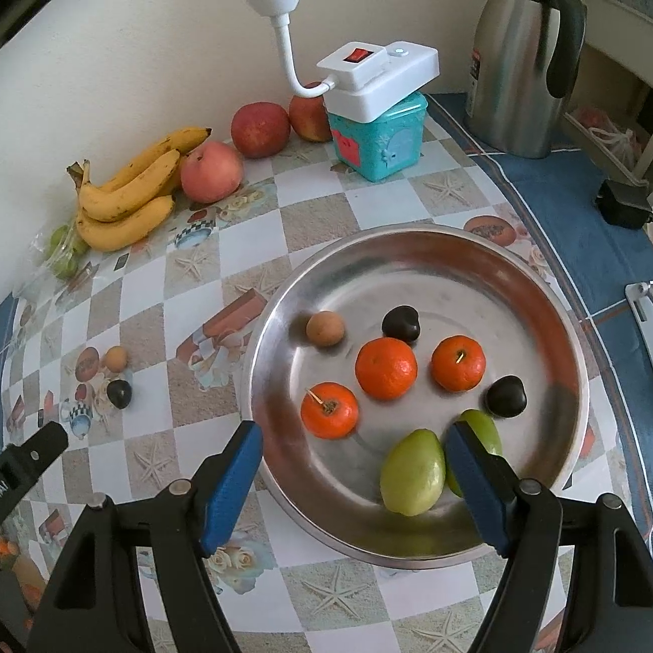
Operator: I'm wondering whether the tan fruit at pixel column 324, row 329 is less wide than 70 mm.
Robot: Yes.
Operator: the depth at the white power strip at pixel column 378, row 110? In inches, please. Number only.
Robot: 7.7
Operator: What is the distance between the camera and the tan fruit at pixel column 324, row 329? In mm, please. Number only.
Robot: 215
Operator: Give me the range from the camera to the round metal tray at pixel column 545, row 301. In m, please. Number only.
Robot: 0.192
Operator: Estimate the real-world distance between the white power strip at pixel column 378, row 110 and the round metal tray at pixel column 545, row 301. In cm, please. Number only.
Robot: 19.8
